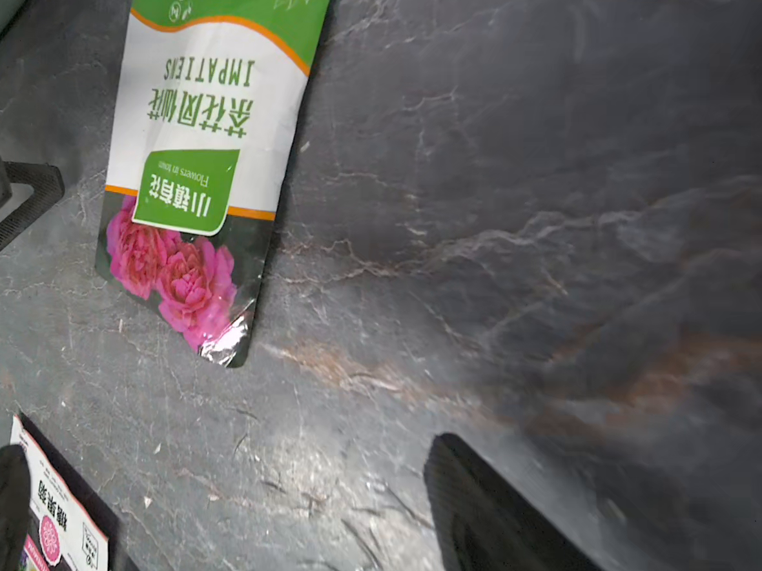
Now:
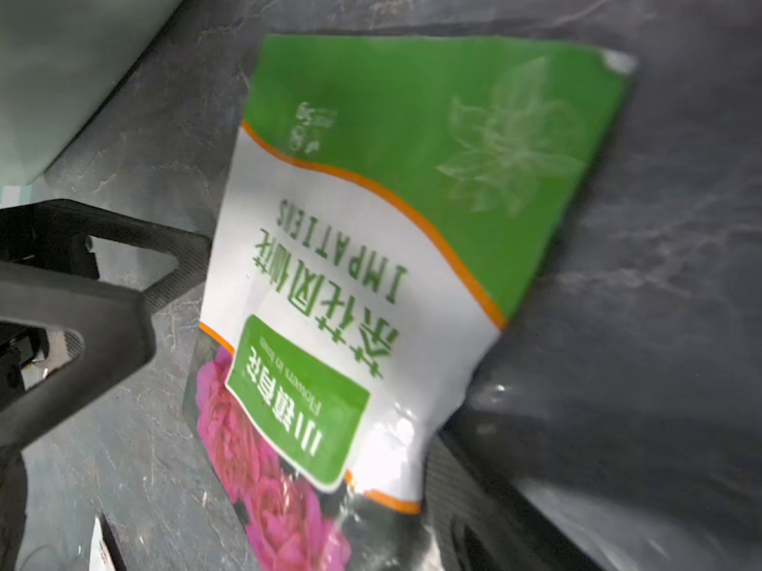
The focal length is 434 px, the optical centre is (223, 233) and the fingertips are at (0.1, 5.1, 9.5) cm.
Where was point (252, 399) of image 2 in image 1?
[156, 209]
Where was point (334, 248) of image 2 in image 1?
[207, 71]
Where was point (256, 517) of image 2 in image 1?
[166, 290]
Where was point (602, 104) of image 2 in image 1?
out of view
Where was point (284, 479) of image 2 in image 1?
[186, 246]
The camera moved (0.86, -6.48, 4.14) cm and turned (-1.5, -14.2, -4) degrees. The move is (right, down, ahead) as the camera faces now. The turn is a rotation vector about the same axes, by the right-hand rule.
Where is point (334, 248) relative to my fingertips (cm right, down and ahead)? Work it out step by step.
Match in image 1: (207, 71)
Lens distortion: small, but non-square pixels can throw off triangulation
Depth ≈ 11.9 cm
Right of the camera = (x - centre x) * depth / focal length = (334 - 223) * 11.9 / 434 = 3.0 cm
Down from the camera = (y - centre y) * depth / focal length = (248 - 233) * 11.9 / 434 = 0.4 cm
Offset = (right, down, depth) - fingertips = (3.0, 0.4, 11.9) - (0.1, 5.1, 9.5) = (2.9, -4.7, 2.4) cm
Would the fingertips close on that exact spot? no
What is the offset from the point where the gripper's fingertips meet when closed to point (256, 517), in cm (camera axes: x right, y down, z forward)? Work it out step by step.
Match in image 1: (166, 290)
Lens distortion: small
With the camera's turn undone = (166, 290) rotated by (1.5, 14.2, 4) degrees = (271, 278)
Disparity in y = 278 - 517 = -239 px
Pixels from centre = 278 - 233 = 45 px
Depth = (focal length * move down - pixels from centre * move ahead) / disparity = (434 * (-6.48) - 45 * 4.14) / (-239) = (-2812.32 - 186.3) / (-239) = -2998.62 / (-239) = 12.5 cm
Right of the camera ≈ 1.0 cm
Down from the camera ≈ 7.6 cm
Offset = (right, down, depth) - fingertips = (1.0, 7.6, 12.5) - (0.1, 5.1, 9.5) = (0.9, 2.5, 3.0) cm
Would the fingertips close on that exact spot? no
